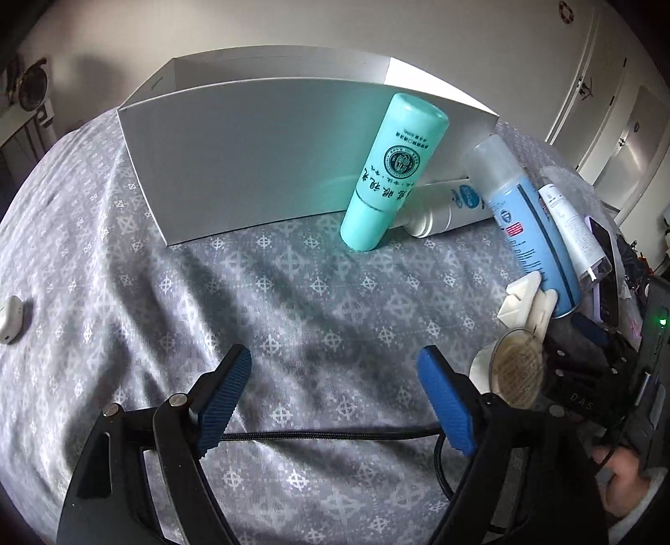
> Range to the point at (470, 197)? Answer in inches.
7.4
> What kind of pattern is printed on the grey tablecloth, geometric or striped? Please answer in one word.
Geometric
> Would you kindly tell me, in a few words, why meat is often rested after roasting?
So it keeps its juices.
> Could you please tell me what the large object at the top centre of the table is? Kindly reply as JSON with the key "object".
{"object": "open white box"}
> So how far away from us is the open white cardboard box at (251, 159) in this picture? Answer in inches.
4.9
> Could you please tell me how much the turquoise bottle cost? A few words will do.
Can't tell from the photo.
